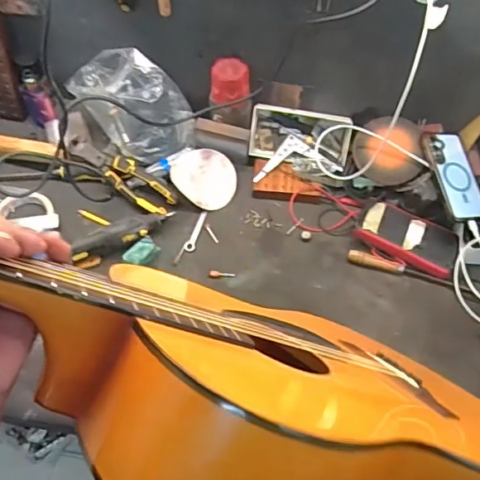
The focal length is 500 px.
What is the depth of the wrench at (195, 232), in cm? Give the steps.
Opposite edges: (207, 213), (186, 252)
Physical size parallel to the image plane ≈ 7.5 cm
Size in pixels = √((207 - 186)² + (252 - 213)²) = 44 px
Depth = focal length × physical size / size in pixels = 500 × 7.5 / 44 = 85.2 cm
